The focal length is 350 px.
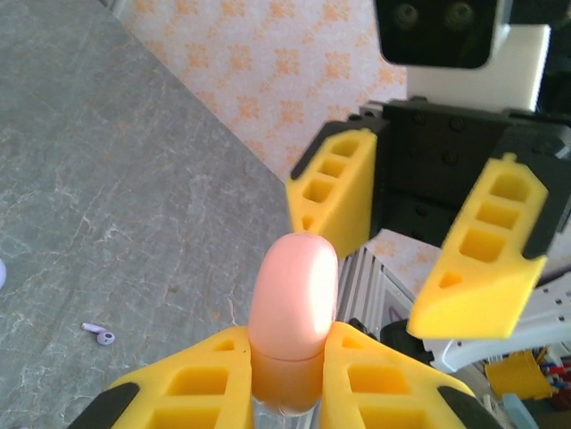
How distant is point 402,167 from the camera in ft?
0.551

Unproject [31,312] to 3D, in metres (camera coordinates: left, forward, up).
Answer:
(0.230, 0.321, -0.089)

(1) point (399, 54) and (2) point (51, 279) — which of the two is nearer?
(1) point (399, 54)

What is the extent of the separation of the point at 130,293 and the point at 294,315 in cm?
36.2

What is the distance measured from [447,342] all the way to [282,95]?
0.511 m

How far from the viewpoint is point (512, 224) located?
109 mm

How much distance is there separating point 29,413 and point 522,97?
0.393 metres

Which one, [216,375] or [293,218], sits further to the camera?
[293,218]

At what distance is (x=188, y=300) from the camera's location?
43.6cm

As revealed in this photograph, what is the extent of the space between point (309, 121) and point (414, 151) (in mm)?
559

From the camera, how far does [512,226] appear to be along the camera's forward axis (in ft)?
0.356

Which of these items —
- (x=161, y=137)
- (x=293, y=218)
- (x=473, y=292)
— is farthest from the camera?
(x=161, y=137)

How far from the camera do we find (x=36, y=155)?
1.322 ft

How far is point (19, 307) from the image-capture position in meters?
0.316

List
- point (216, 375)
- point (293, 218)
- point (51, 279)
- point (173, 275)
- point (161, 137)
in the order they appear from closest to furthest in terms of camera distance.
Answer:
1. point (216, 375)
2. point (293, 218)
3. point (51, 279)
4. point (173, 275)
5. point (161, 137)

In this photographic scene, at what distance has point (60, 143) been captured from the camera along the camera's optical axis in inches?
17.00

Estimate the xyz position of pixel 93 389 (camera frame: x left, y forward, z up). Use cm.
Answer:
(17.4, 32.1, -16.1)

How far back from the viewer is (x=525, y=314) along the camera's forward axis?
1.317 ft

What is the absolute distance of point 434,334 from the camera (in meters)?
0.106

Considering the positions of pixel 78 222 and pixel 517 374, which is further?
pixel 517 374

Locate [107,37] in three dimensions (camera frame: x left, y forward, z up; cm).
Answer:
(29.9, 59.9, 30.5)

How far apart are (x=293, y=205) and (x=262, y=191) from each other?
52.9 cm

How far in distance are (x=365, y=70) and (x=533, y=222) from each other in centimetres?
58.1
